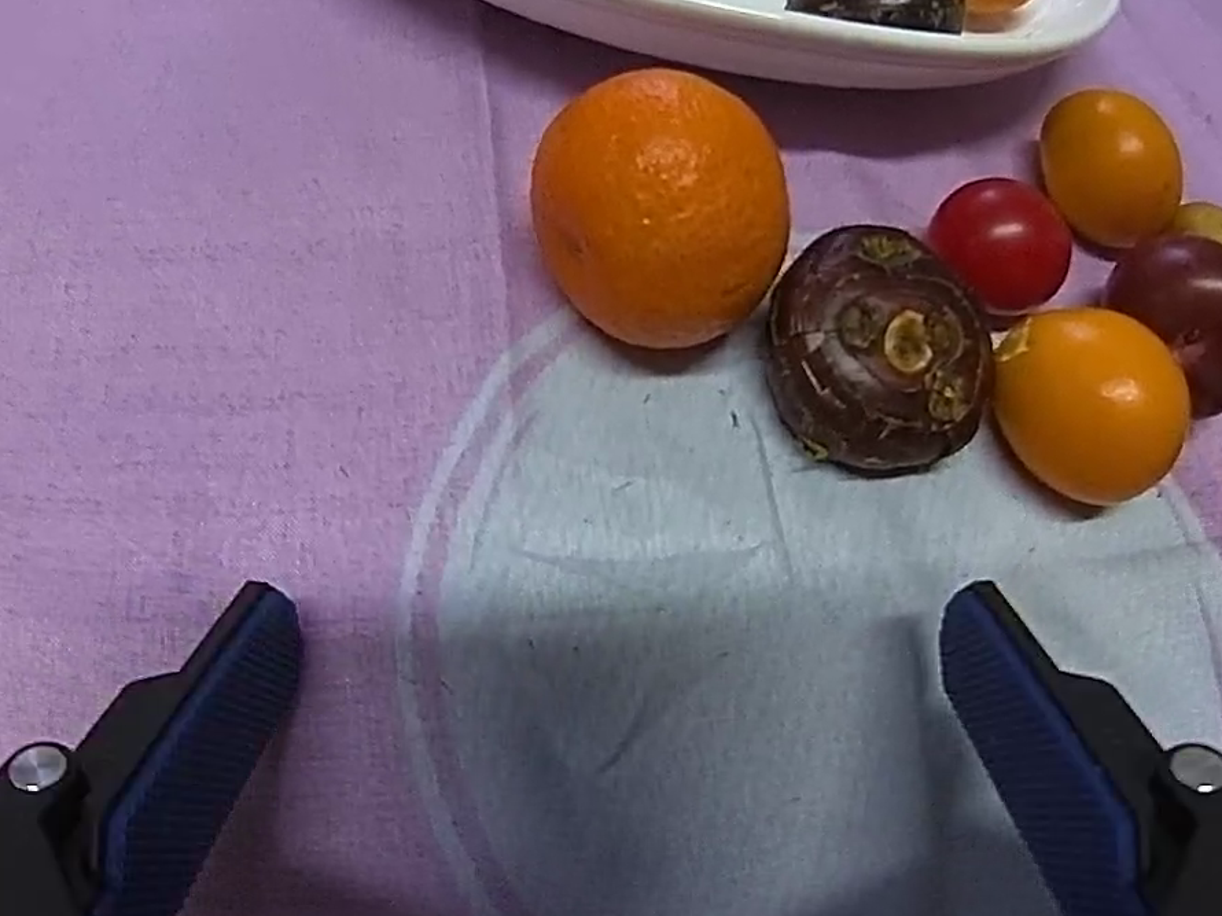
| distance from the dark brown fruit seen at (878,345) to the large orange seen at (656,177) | 4.5 centimeters |
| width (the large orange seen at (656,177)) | 4.0 centimeters |
